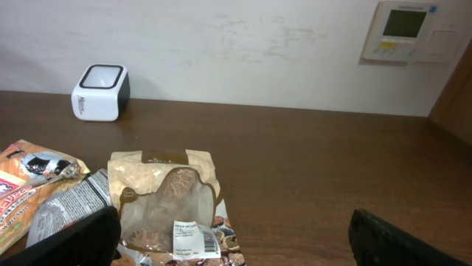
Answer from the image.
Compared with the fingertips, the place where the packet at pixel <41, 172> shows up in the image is higher.
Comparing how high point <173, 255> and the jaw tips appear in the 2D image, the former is lower.
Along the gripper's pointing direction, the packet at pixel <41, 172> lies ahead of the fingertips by 166 millimeters.
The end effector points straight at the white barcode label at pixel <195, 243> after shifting 38 millimeters left and 128 millimeters down.
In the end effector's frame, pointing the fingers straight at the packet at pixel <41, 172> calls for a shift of 233 millimeters left and 92 millimeters down.
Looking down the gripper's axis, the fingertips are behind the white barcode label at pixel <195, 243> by 98 millimeters.
